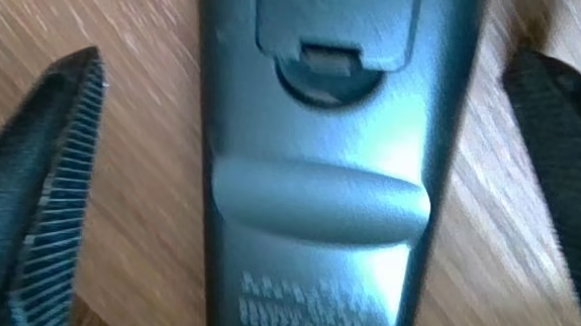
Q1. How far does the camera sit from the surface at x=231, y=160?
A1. Approximately 12.5 cm

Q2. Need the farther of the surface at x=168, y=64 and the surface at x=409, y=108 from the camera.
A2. The surface at x=168, y=64

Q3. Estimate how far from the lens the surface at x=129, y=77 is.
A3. Approximately 14.4 cm

